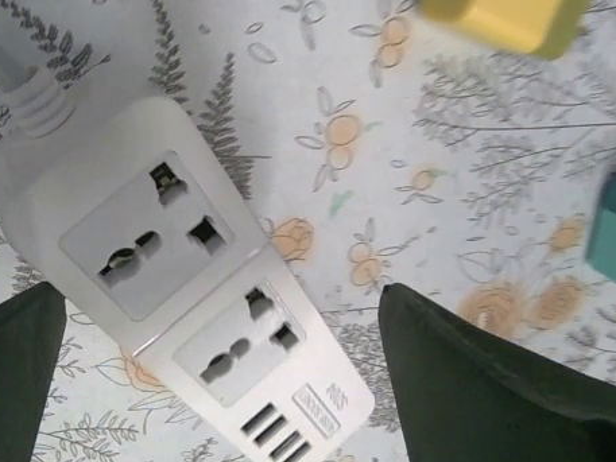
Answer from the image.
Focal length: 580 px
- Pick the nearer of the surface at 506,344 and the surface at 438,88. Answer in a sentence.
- For the surface at 506,344 versus the surface at 438,88, closer to the camera is the surface at 506,344.
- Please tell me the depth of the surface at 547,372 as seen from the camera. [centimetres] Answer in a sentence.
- The surface at 547,372 has a depth from the camera of 9.4 cm.
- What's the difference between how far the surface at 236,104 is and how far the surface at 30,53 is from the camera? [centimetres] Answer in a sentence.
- The depth of the surface at 236,104 exceeds that of the surface at 30,53 by 3.3 cm.
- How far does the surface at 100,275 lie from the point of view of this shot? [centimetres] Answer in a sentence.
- From the viewpoint of this photo, the surface at 100,275 is 12.4 cm away.
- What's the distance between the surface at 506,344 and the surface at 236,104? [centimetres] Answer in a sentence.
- The estimated distance from the surface at 236,104 to the surface at 506,344 is 11.2 cm.
